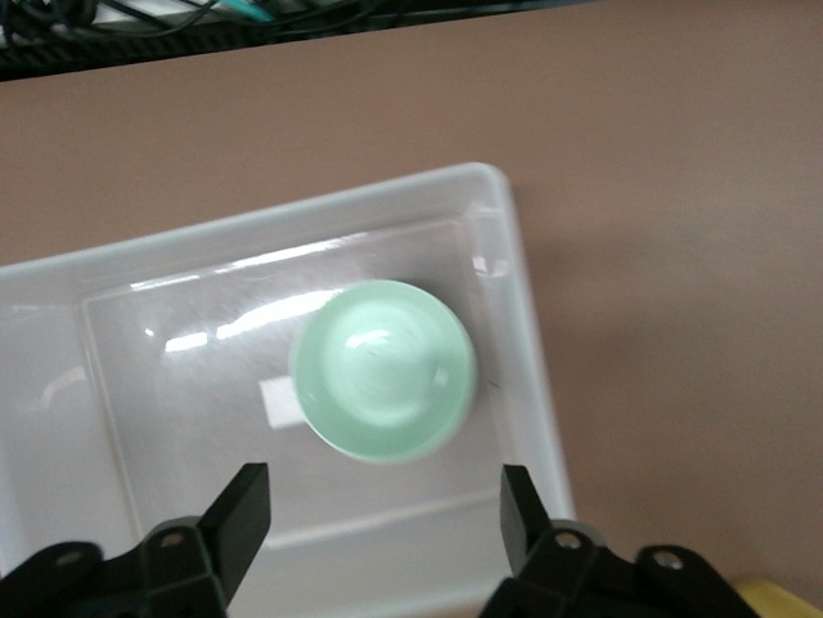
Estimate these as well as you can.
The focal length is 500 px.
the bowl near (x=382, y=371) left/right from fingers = 1.5 centimeters to the left
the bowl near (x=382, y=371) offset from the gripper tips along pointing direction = 20.7 centimeters
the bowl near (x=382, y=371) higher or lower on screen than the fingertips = higher
